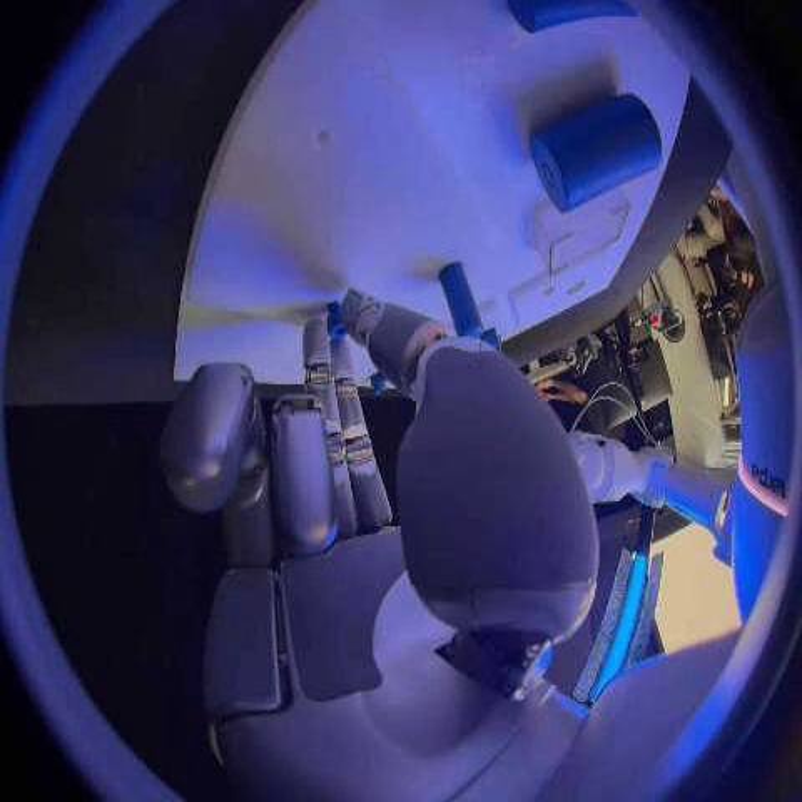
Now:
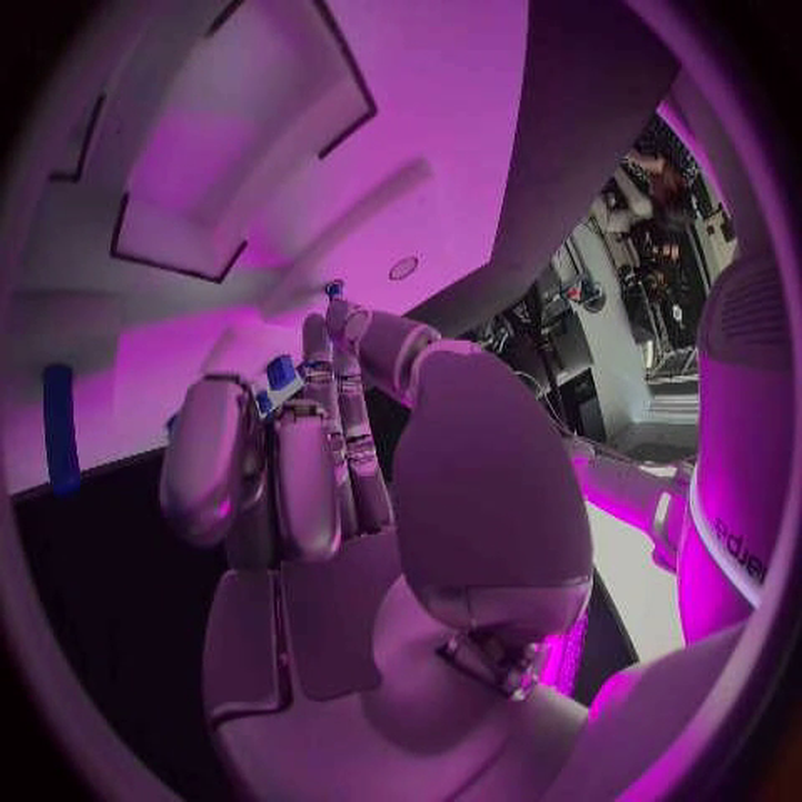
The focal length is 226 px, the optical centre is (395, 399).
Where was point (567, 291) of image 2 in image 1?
[648, 317]
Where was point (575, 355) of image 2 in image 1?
[655, 383]
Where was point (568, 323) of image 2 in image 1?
[649, 350]
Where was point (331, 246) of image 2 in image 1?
[562, 270]
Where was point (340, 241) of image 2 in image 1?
[566, 268]
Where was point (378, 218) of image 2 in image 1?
[582, 261]
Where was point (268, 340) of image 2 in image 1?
[498, 313]
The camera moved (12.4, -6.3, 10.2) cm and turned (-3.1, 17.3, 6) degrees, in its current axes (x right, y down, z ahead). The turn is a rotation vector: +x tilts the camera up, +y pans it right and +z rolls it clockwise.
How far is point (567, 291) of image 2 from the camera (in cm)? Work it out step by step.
Same point in image 1: (648, 317)
Lens distortion: too large to triangulate
Depth by eye ≈ 103.6 cm
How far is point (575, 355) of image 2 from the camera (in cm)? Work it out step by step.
Same point in image 1: (655, 383)
Lens distortion: too large to triangulate
Depth by eye ≈ 106.3 cm
